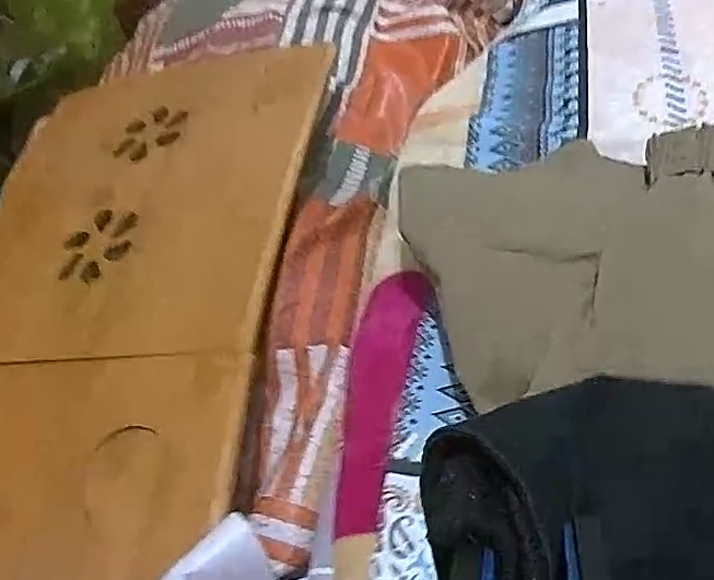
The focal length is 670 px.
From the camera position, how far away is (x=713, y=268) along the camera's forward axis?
29.4cm

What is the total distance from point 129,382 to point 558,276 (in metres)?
0.280

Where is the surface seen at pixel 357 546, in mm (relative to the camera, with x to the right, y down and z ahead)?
(-3, 112, 282)

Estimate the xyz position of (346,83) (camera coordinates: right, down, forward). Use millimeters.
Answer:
(-19, -221, 703)

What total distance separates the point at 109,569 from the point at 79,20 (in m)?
1.116

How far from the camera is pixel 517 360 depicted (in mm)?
292

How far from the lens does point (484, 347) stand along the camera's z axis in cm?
29.8

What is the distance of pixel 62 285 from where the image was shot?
1.650 ft

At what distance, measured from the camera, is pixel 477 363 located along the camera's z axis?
0.297 metres

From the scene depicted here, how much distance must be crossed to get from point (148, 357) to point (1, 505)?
147mm

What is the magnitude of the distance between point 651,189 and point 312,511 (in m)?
0.271

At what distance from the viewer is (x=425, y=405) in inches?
12.54

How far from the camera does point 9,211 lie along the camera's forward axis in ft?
1.952

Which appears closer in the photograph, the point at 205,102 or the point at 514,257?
the point at 514,257

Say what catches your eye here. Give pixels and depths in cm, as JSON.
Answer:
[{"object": "wooden lap desk", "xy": [114, 335], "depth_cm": 45.3}]

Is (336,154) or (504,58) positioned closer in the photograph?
(504,58)

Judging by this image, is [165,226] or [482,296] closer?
[482,296]

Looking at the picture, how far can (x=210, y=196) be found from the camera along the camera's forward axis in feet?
1.705
